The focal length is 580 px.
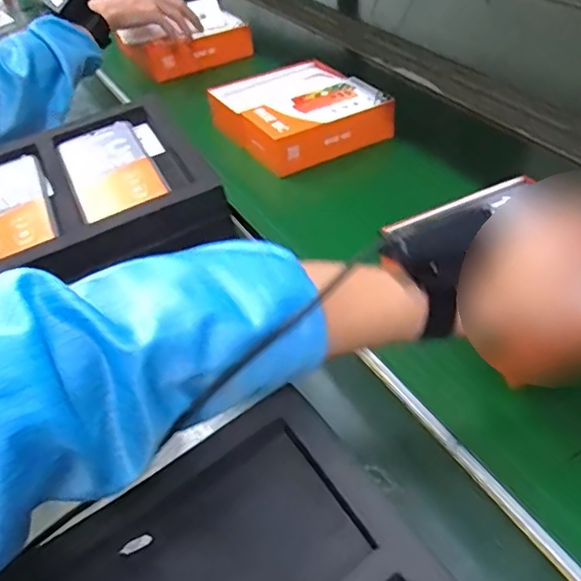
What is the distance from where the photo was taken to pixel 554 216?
16.64 inches

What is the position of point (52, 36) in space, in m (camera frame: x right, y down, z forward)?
(-0.325, -0.348, 0.814)

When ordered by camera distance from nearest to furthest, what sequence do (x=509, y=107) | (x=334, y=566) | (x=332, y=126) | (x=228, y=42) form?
(x=334, y=566) → (x=332, y=126) → (x=509, y=107) → (x=228, y=42)

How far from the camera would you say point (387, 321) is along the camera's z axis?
14.22 inches

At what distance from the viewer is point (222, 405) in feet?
1.180

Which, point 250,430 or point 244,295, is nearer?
point 244,295

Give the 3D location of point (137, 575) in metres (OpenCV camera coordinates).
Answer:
(-0.085, 0.159, 0.333)

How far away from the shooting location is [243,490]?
360mm

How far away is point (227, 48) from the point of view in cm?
102.4

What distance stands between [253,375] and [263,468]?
0.065 m

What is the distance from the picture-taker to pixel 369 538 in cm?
30.7

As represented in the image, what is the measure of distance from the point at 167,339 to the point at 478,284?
9.71 inches

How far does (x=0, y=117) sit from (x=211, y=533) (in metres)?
0.662

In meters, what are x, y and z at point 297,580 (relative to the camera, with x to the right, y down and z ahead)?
(0.004, 0.154, 0.312)

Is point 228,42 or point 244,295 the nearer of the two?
point 244,295

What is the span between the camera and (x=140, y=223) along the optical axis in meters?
0.505

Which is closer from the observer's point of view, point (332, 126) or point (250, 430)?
point (250, 430)

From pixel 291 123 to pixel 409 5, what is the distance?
149.1 centimetres

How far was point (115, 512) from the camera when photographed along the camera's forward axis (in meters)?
0.344

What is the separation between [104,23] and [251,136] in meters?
0.323

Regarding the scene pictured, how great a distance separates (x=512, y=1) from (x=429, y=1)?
648 mm

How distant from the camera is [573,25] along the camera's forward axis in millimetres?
1318

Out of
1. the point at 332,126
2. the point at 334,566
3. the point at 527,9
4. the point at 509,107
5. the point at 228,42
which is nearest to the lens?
the point at 334,566
